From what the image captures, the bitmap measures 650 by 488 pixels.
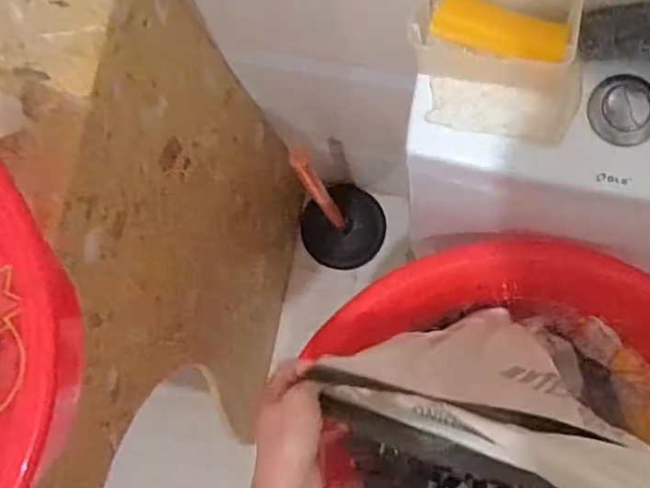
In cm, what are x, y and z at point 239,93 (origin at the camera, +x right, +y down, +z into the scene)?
(-10.3, -19.0, 85.5)

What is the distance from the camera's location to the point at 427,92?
1.739ft

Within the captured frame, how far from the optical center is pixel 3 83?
522 mm

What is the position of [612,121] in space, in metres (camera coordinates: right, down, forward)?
(0.235, -0.100, 0.498)

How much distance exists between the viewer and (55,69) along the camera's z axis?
1.677 ft

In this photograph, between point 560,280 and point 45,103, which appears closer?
point 45,103

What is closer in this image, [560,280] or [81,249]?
[81,249]

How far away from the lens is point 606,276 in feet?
2.137

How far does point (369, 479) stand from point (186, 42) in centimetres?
50.5

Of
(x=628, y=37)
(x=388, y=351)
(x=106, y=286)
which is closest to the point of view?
(x=628, y=37)

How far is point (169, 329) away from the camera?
75.1 cm

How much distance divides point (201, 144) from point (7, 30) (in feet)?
0.868

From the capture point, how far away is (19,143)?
50.6 cm

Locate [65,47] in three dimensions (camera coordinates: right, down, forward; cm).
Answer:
(-18.6, -14.2, 51.0)

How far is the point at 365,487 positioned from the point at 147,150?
425mm

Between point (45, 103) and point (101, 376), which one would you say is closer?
point (45, 103)

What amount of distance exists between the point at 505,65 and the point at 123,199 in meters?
0.362

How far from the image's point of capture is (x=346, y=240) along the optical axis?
49.29 inches

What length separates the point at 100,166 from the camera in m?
0.571

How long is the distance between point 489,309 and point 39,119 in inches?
18.21

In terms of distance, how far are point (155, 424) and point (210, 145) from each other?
799 mm

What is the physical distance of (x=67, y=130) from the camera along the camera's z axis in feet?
1.644

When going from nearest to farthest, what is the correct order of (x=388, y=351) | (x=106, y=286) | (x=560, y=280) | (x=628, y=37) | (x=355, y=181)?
(x=628, y=37) < (x=388, y=351) < (x=106, y=286) < (x=560, y=280) < (x=355, y=181)
